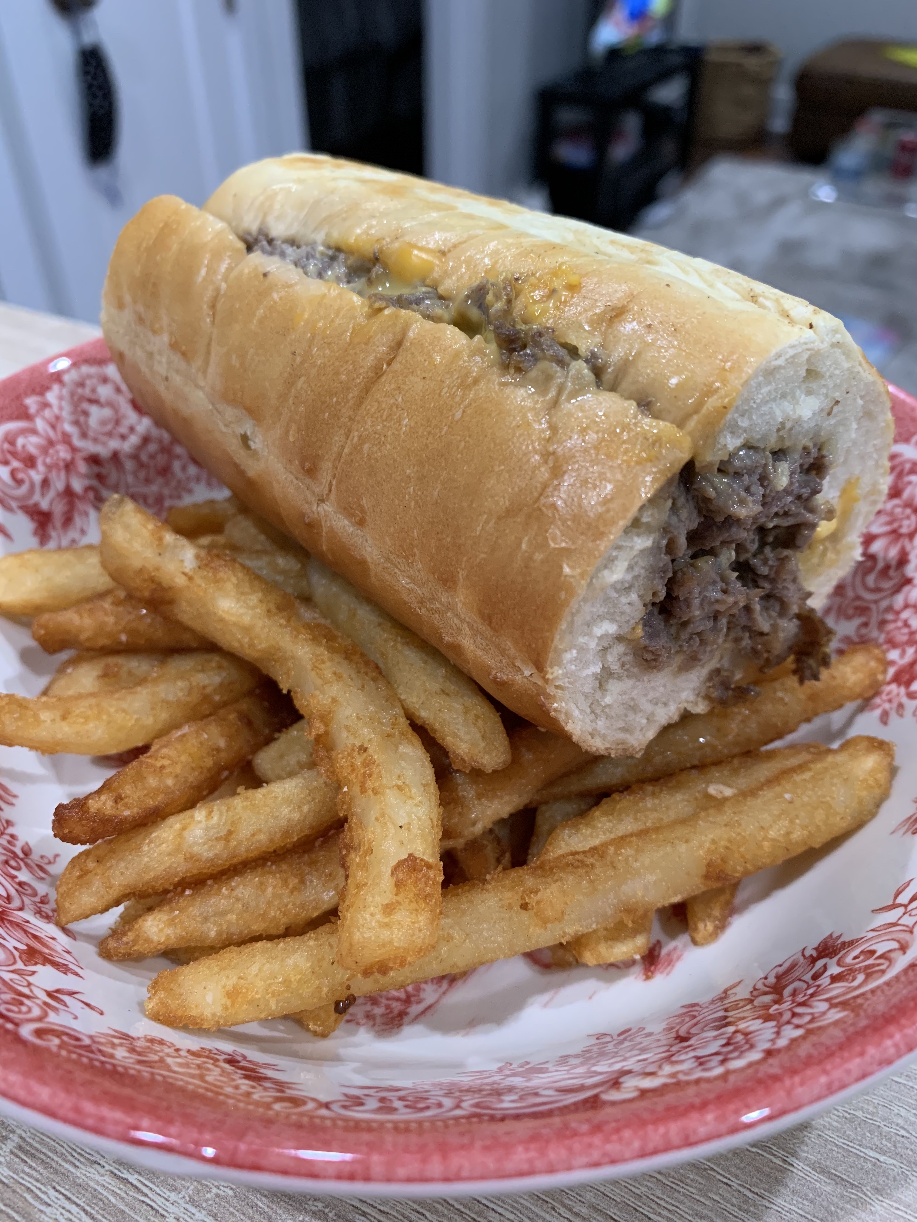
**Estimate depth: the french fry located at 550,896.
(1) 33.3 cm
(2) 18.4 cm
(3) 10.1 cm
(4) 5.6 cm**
2

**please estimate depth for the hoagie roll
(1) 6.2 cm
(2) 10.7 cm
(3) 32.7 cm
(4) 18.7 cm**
4

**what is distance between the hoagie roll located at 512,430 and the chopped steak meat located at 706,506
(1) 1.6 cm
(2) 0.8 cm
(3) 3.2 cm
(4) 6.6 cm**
3

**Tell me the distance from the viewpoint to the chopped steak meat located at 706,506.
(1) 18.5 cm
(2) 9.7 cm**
1

